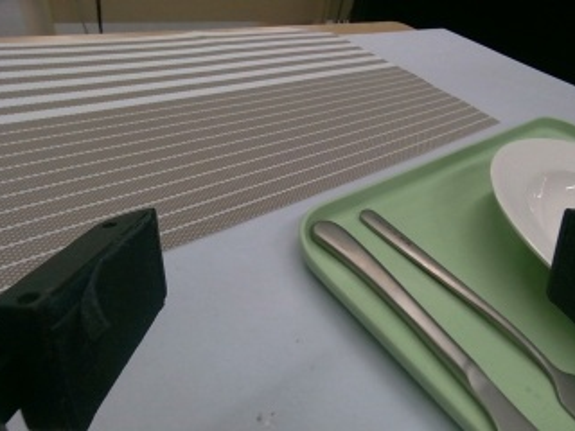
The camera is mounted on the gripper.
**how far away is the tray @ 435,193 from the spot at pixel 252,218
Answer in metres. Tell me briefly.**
It comes to 0.138 meters.

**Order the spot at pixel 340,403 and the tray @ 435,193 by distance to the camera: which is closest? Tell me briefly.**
The closer one is the spot at pixel 340,403.

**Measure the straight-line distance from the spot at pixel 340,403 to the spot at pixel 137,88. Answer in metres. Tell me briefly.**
Around 0.291 meters.

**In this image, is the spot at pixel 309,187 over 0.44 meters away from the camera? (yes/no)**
No.

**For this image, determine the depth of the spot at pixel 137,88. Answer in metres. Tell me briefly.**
It's 0.333 meters away.

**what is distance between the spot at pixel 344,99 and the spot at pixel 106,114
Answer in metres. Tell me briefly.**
My estimate is 0.213 meters.

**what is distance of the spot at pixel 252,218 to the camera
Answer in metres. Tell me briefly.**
Maybe 0.235 meters.

